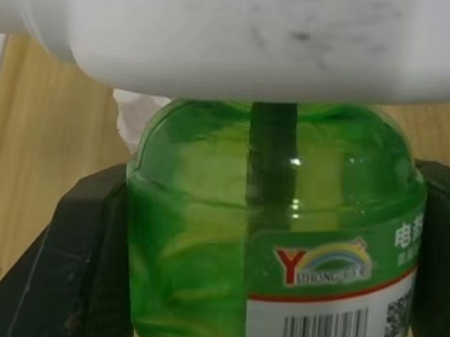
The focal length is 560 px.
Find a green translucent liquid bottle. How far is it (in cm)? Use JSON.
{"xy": [276, 215], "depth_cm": 7.0}
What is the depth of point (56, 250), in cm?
7.0
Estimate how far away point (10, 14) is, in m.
0.065
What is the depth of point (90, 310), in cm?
6.3
